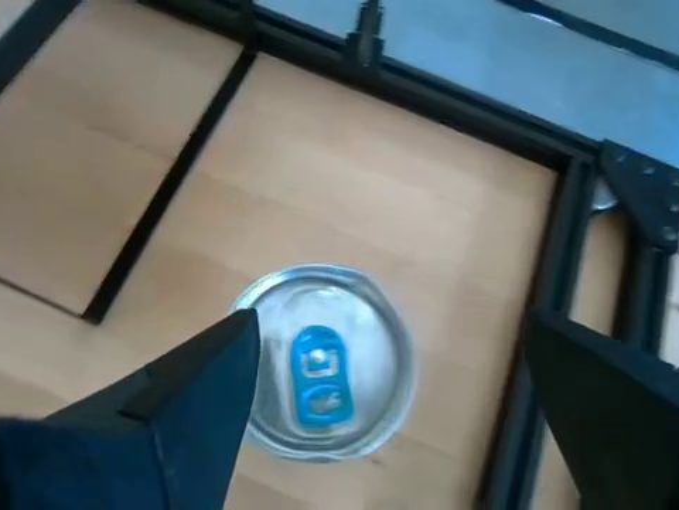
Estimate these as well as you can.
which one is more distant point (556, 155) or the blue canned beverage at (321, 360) Point (556, 155) is the more distant one.
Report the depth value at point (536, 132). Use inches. Point (536, 132) sits about 12.0 in away.
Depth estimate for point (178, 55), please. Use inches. Maybe 12.3 in.
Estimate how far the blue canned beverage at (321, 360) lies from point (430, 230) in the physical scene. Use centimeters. I'd say 10.5 cm.
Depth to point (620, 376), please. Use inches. Somewhere near 2.8 in.
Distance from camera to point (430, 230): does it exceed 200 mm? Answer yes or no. Yes.
